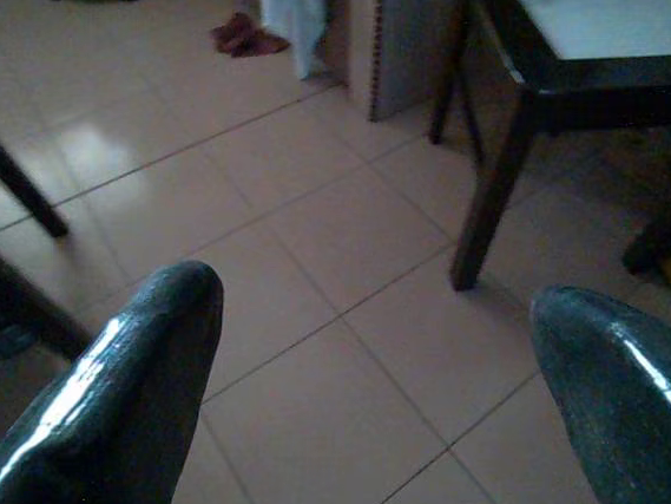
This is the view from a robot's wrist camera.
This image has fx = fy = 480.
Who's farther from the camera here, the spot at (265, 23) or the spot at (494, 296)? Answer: spot at (265, 23)
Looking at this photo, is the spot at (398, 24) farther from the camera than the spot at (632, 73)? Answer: yes
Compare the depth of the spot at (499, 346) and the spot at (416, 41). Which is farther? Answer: spot at (416, 41)
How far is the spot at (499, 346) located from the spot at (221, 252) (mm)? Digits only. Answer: 535
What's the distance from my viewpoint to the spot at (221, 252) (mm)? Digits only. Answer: 927
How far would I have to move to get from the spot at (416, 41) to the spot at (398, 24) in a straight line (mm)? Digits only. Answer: 78
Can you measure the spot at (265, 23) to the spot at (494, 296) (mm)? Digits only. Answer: 783
